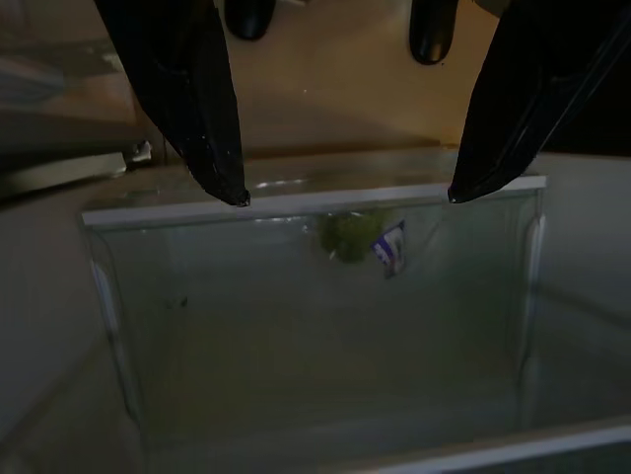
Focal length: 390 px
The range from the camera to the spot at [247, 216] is 14.3 in.
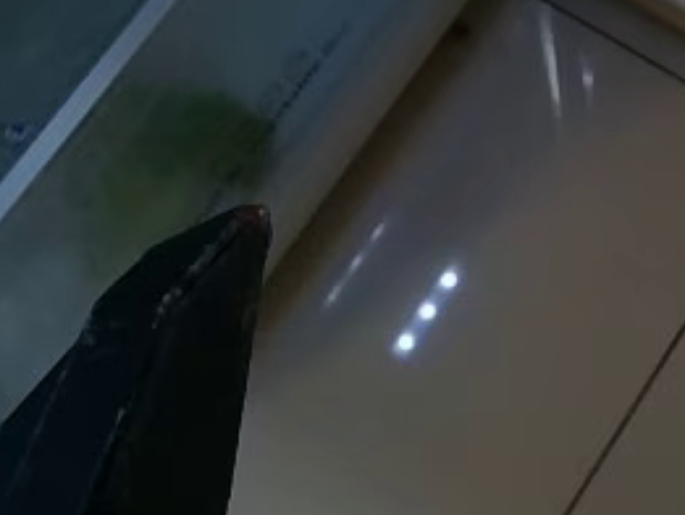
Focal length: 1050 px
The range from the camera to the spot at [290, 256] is 29.7 in.
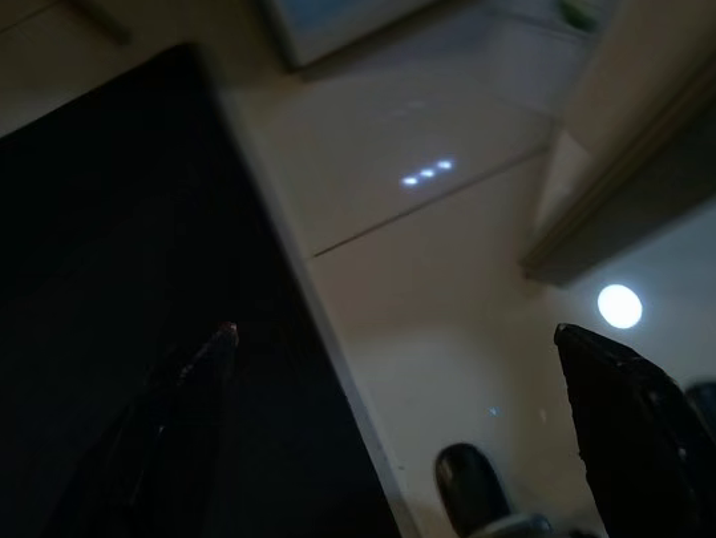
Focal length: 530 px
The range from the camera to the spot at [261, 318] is 27.6 in.
